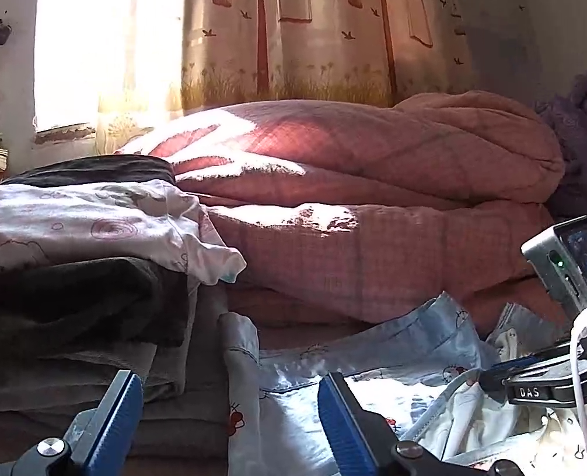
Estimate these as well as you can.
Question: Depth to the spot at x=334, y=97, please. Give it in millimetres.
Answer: approximately 1180 millimetres

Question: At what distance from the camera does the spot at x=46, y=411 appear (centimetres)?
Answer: approximately 17.5 centimetres

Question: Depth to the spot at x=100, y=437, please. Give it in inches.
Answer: approximately 2.6 inches

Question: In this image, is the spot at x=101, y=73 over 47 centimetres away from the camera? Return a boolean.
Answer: true

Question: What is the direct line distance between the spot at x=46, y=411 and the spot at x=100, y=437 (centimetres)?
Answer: approximately 17.2 centimetres

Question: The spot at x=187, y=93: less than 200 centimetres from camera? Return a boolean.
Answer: true

